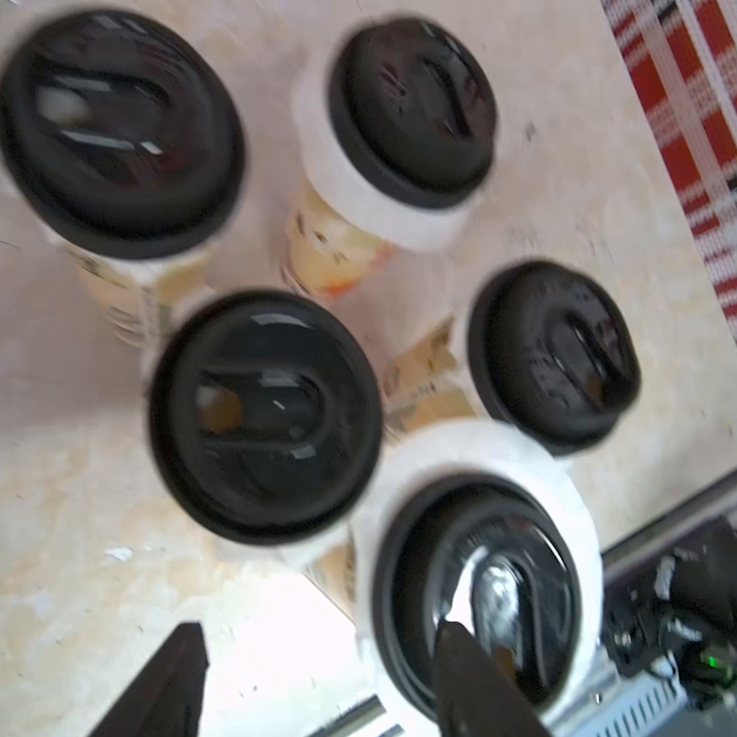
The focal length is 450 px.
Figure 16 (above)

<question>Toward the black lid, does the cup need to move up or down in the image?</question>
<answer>down</answer>
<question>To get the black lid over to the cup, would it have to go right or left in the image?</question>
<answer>right</answer>
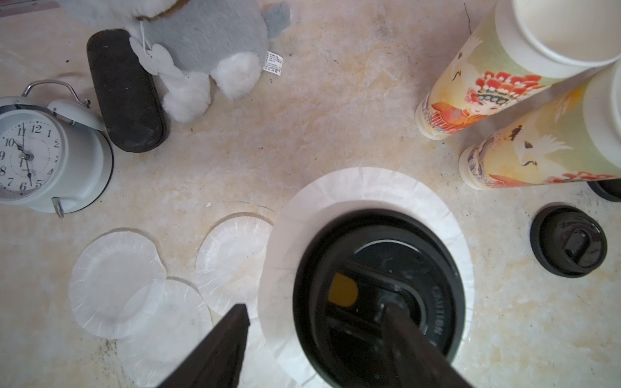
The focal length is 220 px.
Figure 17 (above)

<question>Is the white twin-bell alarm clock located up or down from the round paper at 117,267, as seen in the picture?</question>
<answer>up</answer>
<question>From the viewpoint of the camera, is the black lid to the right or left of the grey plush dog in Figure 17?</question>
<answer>right</answer>
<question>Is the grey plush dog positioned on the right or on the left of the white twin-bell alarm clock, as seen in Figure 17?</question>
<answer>right</answer>
